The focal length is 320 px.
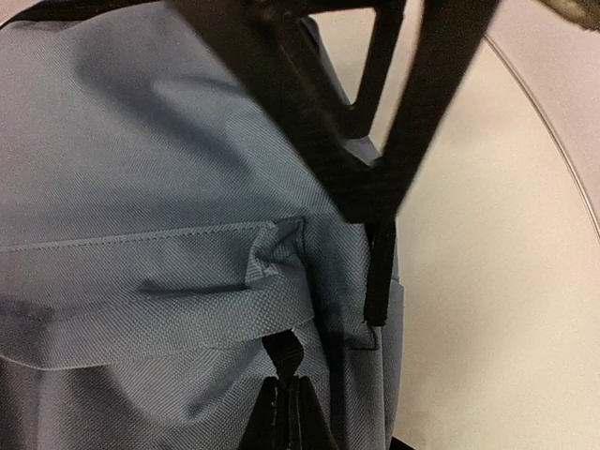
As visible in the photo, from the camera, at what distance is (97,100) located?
0.468 feet

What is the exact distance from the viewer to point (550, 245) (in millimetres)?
247

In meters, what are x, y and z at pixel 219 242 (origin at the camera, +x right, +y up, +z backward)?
(-0.033, -0.007, -0.144)

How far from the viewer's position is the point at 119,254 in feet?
0.447

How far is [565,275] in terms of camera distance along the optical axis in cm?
24.1

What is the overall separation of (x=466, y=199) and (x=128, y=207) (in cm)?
25.1

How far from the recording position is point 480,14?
4.5 cm

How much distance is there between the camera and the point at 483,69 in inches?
11.96

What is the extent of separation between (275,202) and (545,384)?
0.291m

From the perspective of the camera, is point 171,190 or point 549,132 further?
point 549,132

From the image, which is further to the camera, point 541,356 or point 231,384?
point 541,356

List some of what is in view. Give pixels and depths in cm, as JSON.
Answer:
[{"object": "bag", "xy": [141, 188], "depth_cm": 14.7}]

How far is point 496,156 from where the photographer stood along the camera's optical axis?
0.267m

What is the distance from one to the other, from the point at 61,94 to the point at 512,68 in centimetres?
47.5

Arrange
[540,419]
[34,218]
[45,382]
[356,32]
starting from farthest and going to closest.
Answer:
[356,32]
[540,419]
[34,218]
[45,382]

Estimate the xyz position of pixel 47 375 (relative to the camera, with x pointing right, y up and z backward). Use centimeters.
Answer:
(-11.9, -7.2, -11.3)

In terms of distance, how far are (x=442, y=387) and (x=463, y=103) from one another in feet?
0.865

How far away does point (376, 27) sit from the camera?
4.65 inches
